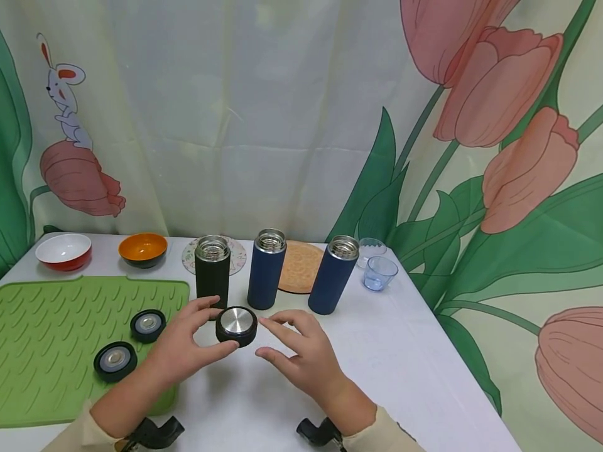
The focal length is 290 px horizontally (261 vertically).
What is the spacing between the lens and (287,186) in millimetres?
794

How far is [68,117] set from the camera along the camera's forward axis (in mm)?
574

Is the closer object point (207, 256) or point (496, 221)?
point (207, 256)

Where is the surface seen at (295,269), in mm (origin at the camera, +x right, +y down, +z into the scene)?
(-16, 129, 782)

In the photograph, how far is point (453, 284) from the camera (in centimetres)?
78.2

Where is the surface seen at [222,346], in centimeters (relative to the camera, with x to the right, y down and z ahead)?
(-11.2, 18.8, 40.3)

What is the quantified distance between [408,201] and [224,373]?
0.70m

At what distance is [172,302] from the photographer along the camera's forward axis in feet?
2.03

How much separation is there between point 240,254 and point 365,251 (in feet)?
1.14

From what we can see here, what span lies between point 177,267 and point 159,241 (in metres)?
0.09

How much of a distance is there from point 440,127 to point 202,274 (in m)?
0.69

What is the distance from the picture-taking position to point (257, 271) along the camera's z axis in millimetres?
600

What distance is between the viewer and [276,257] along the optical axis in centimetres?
59.8

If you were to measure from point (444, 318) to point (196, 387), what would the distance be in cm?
59.3

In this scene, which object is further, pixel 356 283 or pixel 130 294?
pixel 356 283

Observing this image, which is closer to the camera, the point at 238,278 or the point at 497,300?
the point at 497,300

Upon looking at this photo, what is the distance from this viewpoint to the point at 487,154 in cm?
76.7

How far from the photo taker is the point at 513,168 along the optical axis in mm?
638

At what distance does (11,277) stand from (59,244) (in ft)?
0.41

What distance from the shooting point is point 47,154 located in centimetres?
62.4

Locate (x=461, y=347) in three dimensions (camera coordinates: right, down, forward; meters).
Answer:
(0.340, 0.288, 0.680)

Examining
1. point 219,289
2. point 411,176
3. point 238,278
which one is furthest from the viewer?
point 411,176

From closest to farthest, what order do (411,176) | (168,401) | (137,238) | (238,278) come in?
(168,401) < (137,238) < (238,278) < (411,176)
